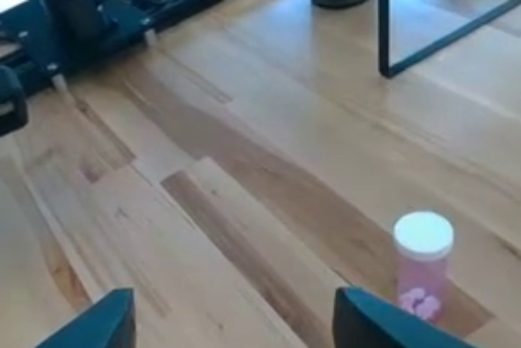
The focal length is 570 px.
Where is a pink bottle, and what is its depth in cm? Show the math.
Position in the image: (422, 230)
Opposite edges: (400, 266), (445, 266)
Span in pixels = 445 - 400 = 45 px
Physical span ≈ 2.1 cm
Depth = focal length × physical span / span in pixels = 570 × 2.1 / 45 = 26.6 cm
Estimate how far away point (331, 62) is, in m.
0.50
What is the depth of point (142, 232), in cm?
40.5
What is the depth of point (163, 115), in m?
0.50
